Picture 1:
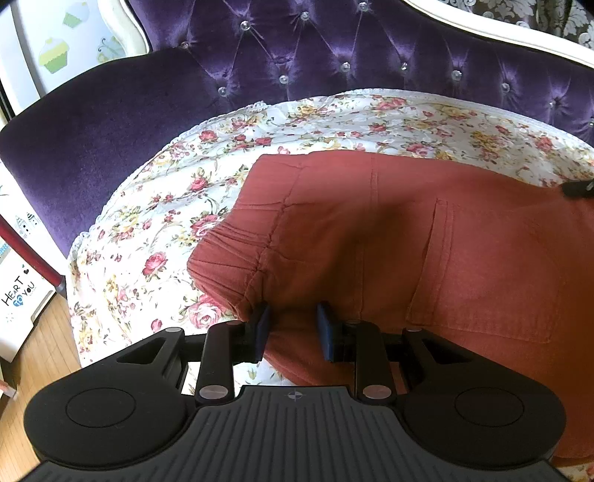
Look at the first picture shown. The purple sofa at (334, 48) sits 0.359 metres from the camera.
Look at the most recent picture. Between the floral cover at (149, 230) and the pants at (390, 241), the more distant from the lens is the floral cover.
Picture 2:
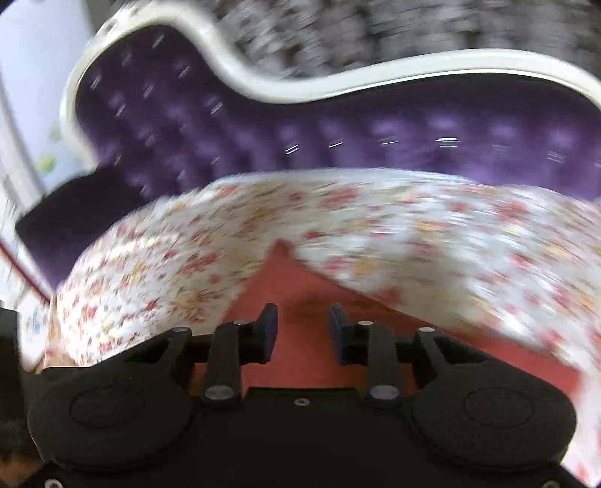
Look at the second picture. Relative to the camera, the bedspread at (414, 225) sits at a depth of 0.309 metres.
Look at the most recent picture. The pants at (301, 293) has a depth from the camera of 0.253 metres.
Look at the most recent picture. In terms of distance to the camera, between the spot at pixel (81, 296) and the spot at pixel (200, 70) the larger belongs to the spot at pixel (200, 70).
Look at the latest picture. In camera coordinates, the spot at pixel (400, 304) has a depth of 0.235 metres.
